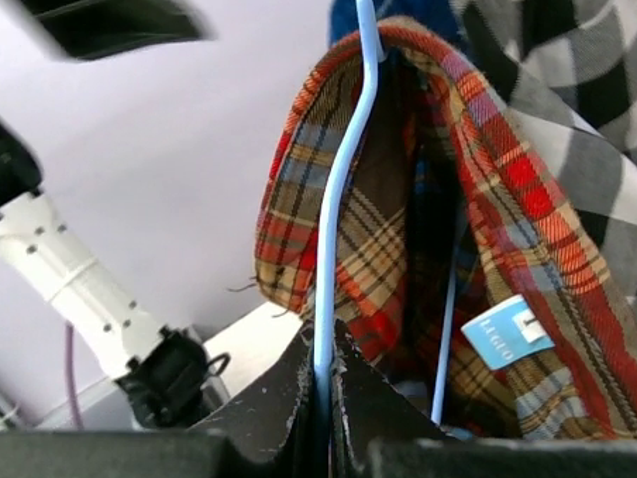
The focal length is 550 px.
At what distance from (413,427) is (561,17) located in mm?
292

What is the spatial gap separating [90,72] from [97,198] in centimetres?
17.4

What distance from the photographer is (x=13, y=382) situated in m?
0.823

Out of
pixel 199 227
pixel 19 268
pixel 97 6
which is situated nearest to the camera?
pixel 97 6

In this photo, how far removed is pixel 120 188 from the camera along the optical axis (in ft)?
2.683

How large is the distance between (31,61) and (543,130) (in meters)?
0.699

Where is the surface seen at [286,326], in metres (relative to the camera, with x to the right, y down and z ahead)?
(-0.045, 0.125, 0.789)

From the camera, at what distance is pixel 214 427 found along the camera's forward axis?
0.078 meters

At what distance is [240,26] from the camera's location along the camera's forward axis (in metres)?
0.824

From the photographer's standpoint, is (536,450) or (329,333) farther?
(329,333)

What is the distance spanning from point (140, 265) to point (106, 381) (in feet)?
0.616

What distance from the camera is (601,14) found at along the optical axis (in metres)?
0.310

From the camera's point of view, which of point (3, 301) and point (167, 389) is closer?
point (167, 389)

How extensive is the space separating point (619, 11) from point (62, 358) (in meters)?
0.834

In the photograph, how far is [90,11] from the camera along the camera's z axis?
0.234 m

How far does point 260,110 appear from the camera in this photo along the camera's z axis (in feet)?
2.840

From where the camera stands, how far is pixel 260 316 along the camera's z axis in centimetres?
85.2

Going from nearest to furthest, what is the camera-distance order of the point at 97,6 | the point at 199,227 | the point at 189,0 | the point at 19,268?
the point at 97,6 → the point at 19,268 → the point at 189,0 → the point at 199,227

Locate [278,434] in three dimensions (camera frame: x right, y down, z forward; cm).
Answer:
(-0.5, 2.7, 7.5)

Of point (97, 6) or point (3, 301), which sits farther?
point (3, 301)

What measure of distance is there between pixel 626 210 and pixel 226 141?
0.665m

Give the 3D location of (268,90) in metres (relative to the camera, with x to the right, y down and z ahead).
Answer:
(-0.077, -0.229, 0.864)

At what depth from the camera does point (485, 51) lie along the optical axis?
261mm
